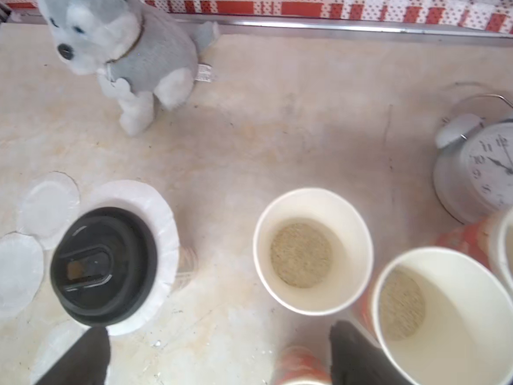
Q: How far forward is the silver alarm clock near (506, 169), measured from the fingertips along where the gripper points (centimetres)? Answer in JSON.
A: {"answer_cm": 23.1}
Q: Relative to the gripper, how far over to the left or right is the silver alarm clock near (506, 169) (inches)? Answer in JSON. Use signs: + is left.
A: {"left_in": -12.4}
